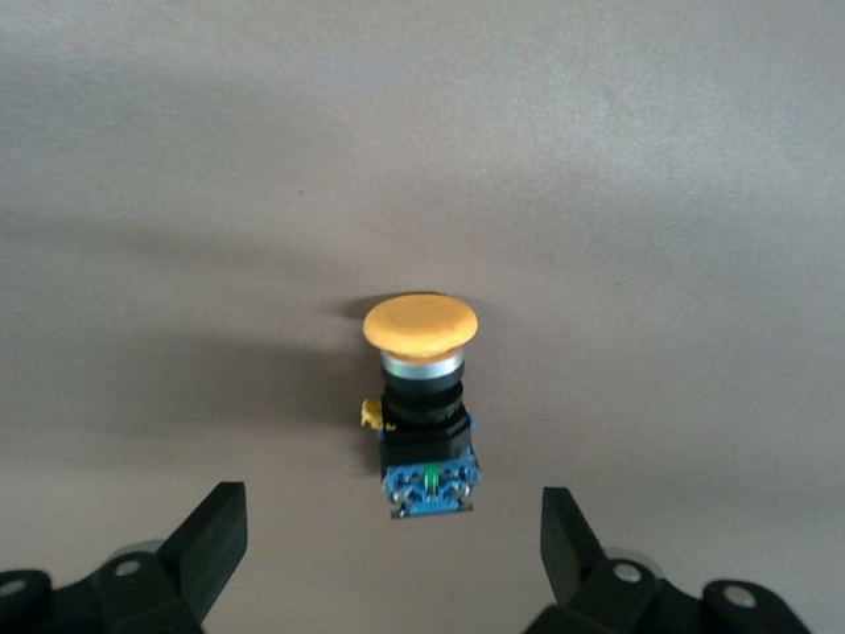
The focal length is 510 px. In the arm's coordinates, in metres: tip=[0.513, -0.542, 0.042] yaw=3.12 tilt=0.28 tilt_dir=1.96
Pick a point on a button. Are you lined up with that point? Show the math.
Button: pixel (420, 411)
Going straight down, the gripper lands at: (391, 478)
Gap right in the image ≈ 0.010 m
Gap up in the image ≈ 0.027 m
Image right, in the arm's axes = (cos(yaw), sin(yaw)) = (cos(3.12), sin(3.12)) = (-1.000, 0.022)
Image up, in the arm's axes = (-sin(yaw), cos(yaw)) = (-0.022, -1.000)
Move = gap right × image right + gap up × image up = 0.010 × (-1.000, 0.022) + 0.027 × (-0.022, -1.000) = (-0.011, -0.027) m
Target = tip + move = (0.513, -0.542) + (-0.011, -0.027) = (0.502, -0.569) m
Distance to move = √((-0.011)² + (-0.027)²) = 0.029 m
Lined up (within 0.02 m)? 0.029 ≥ 0.02, so no
